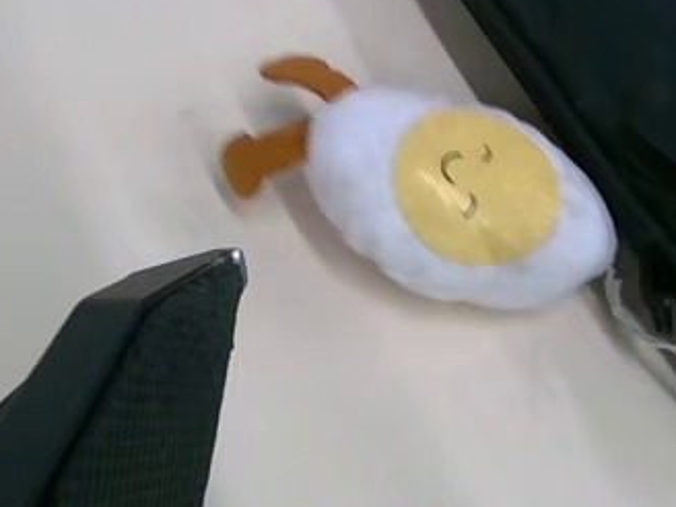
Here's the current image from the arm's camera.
Can you tell how far point (462, 268) is from the camera?
about 8.8 inches
How far does the charm at (446, 194) lie from the point of view of this shot?
about 8.7 inches
Estimate depth: point (508, 223).
about 8.7 inches
How far is point (190, 266) from me, looking through this camera?
about 3.8 inches
Please report the distance between the lens and point (505, 254).
about 8.7 inches
What distance is there between the charm at (446, 194) and point (462, 268)?
about 0.8 inches
What depth does the camera see point (336, 211) at?
about 9.2 inches
Pick the nearer of point (48, 155) and point (450, 153).
point (450, 153)
